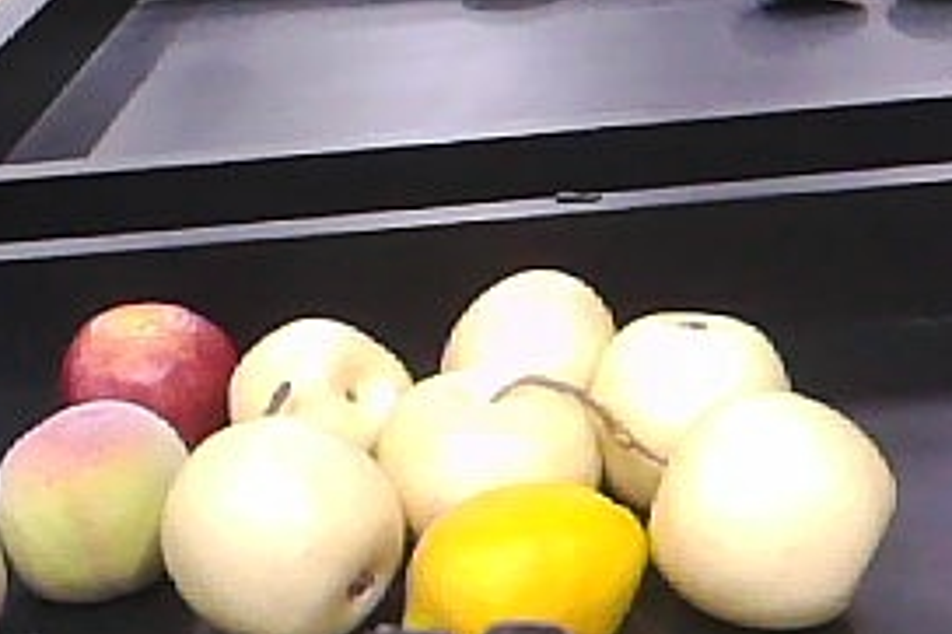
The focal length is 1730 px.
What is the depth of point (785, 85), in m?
1.177
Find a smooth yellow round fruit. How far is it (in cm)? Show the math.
Location: (519, 551)
Opposite edges: (406, 590), (645, 555)
Span in the image = sqrt((645 - 406)**2 + (590 - 555)**2) = 242 px
Actual span ~ 8.3 cm
Depth = focal length * actual span / span in the image = 1730 * 8.3 / 242 = 59.3 cm
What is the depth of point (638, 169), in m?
0.916
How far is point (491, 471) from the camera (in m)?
0.624
